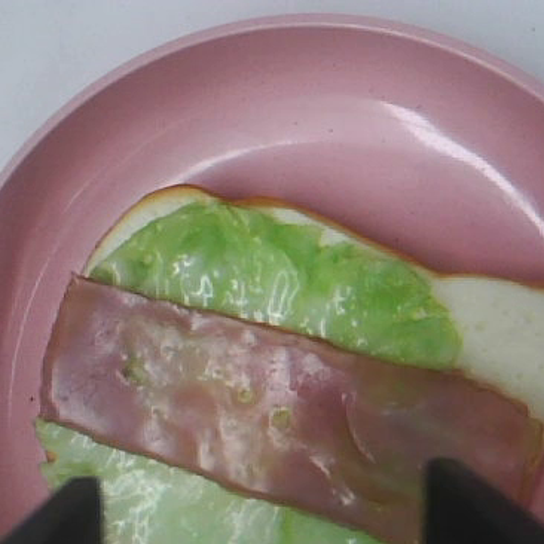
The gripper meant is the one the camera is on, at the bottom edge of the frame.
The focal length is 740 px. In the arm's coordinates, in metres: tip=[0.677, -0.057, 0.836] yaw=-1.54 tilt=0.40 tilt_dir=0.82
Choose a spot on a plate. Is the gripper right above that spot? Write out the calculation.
Plate: pixel (387, 127)
Where the gripper would land: (322, 433)
Error right in the picture: about 0.010 m
Error up in the picture: about 0.080 m
Picture right, in the arm's axes = (cos(yaw), sin(yaw)) = (cos(-1.54), sin(-1.54)) = (0.031, -1.000)
Picture up, in the arm's axes = (-sin(yaw), cos(yaw)) = (1.000, 0.031)
Move = error right * picture right + error up * picture up = 0.010 * (0.031, -1.000) + 0.080 * (1.000, 0.031) = (0.080, -0.008) m
Target = tip + move = (0.677, -0.057) + (0.080, -0.008) = (0.757, -0.065) m
Distance to move = sqrt(0.080^2 + (-0.008)^2) = 0.080 m
Lined up (within 0.02 m)? 0.080 >= 0.02, so no
